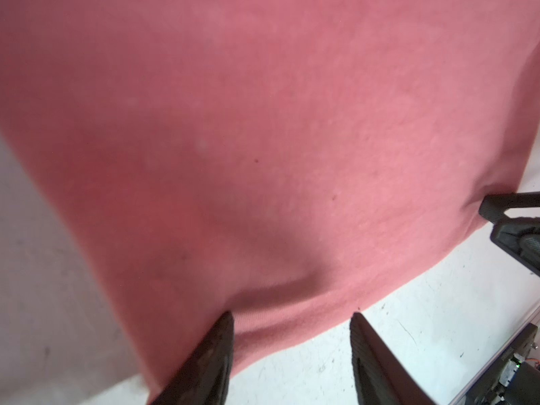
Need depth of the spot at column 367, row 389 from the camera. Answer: I'd say 7.8 centimetres.
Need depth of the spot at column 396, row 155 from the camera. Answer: I'd say 9.7 centimetres.
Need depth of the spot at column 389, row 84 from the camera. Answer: I'd say 8.4 centimetres.
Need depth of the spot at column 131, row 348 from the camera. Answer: I'd say 8.9 centimetres.
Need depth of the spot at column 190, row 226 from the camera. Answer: I'd say 8.5 centimetres.
